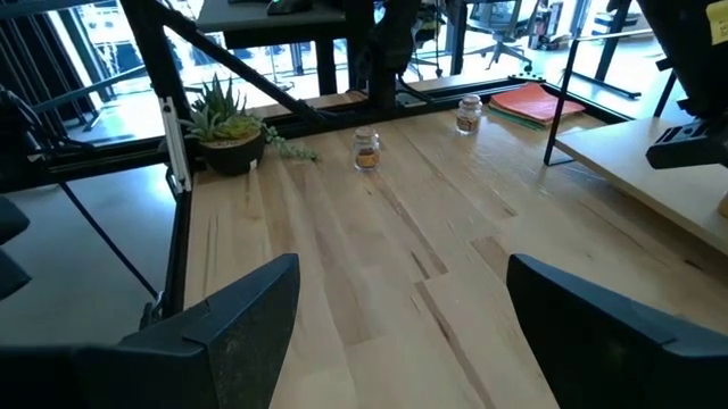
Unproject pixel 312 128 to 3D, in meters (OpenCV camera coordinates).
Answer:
(-0.109, -0.144, 0.682)

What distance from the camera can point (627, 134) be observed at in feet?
1.77

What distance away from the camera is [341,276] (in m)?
0.40

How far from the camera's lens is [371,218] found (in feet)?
1.57

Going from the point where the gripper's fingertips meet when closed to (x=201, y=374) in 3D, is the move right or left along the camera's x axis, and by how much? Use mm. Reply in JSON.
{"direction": "left", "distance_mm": 37}

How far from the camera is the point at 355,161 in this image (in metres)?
0.58

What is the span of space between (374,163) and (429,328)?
0.967 ft

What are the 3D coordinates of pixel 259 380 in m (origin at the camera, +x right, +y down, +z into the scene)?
(-0.024, 0.037, 0.079)

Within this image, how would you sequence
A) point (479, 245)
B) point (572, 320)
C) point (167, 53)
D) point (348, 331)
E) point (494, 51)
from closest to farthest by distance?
point (572, 320) → point (348, 331) → point (479, 245) → point (167, 53) → point (494, 51)

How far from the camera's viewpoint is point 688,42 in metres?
0.29

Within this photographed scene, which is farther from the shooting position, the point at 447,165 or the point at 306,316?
the point at 447,165

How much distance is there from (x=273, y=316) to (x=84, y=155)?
70.6 cm

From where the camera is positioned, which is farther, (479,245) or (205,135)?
(205,135)

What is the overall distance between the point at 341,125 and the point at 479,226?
0.35 m

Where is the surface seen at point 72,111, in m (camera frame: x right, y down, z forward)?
(-2.039, -0.647, 2.494)

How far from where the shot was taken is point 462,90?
0.80 meters

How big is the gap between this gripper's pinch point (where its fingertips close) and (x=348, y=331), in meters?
0.26

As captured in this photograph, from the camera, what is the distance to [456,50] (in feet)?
9.01

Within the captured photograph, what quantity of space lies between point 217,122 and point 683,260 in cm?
61.2

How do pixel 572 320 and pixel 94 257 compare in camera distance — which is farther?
pixel 94 257

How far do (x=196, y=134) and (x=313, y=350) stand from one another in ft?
1.22

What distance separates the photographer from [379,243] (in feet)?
1.44

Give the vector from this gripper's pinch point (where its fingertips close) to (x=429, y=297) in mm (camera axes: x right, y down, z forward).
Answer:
(48, 73, 264)

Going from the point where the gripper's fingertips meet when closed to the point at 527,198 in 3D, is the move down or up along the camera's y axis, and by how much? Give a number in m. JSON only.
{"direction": "up", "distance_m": 0.030}

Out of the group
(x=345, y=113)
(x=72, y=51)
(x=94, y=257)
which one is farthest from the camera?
(x=72, y=51)

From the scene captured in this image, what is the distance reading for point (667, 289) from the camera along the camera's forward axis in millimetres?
368

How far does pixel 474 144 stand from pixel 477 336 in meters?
0.38
